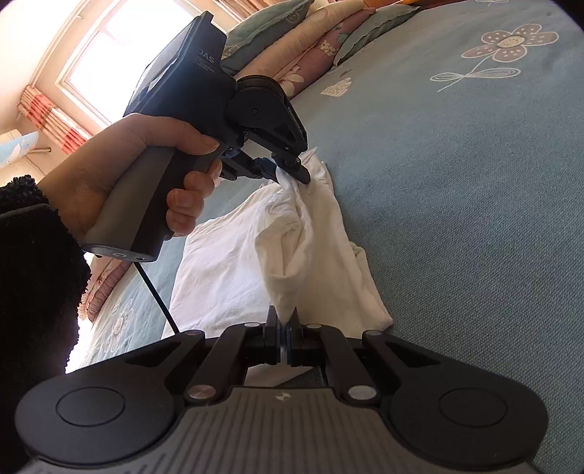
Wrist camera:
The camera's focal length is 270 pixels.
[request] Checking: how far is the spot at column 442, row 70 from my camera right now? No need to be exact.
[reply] 0.25 metres
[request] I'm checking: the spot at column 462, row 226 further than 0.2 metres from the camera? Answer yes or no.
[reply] no
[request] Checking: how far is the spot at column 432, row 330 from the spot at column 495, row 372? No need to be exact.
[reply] 0.04 metres
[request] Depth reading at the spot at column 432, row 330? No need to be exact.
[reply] 0.11 metres
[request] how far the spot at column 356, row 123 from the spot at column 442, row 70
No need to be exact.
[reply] 0.15 metres
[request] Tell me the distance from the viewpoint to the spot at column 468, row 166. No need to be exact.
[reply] 0.15 metres
